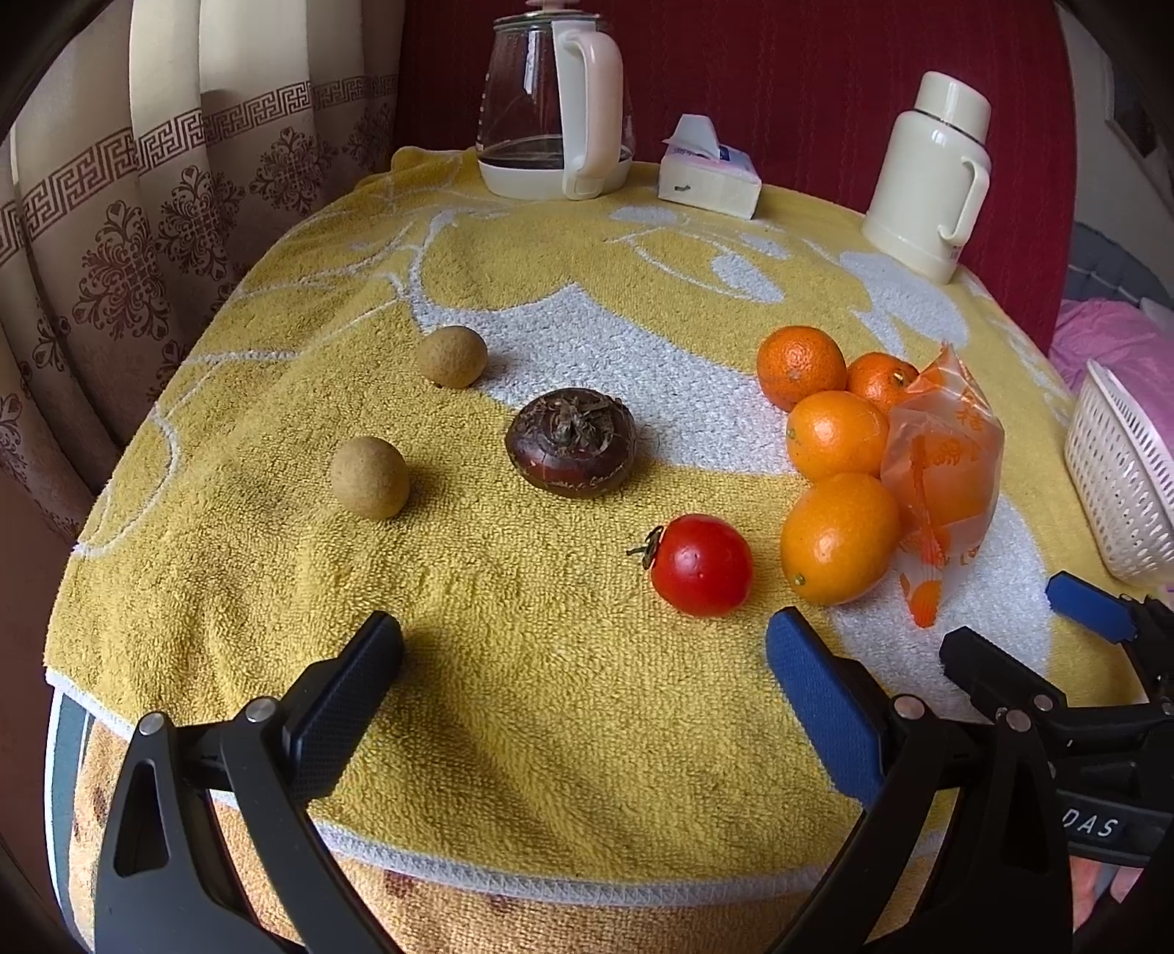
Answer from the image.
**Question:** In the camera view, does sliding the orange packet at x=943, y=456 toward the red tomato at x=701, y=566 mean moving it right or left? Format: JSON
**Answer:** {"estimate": "left"}

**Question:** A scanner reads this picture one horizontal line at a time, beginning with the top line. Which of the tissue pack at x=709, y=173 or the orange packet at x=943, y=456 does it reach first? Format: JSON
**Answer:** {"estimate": "the tissue pack"}

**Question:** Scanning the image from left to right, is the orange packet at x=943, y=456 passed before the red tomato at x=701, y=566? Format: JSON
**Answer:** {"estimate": "no"}

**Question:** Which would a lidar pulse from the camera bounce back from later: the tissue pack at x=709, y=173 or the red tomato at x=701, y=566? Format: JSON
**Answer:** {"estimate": "the tissue pack"}

